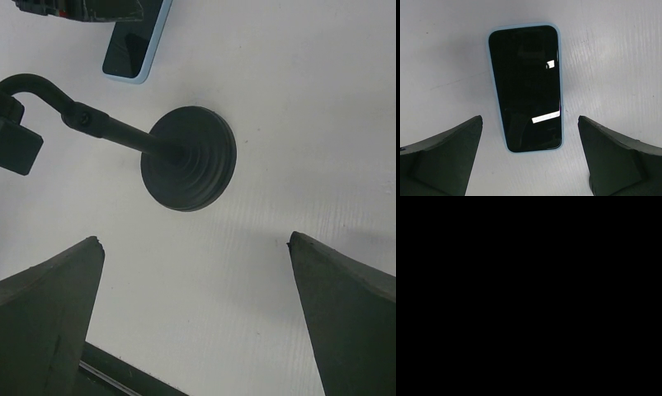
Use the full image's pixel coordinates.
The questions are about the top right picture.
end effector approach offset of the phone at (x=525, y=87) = 1.8 inches.
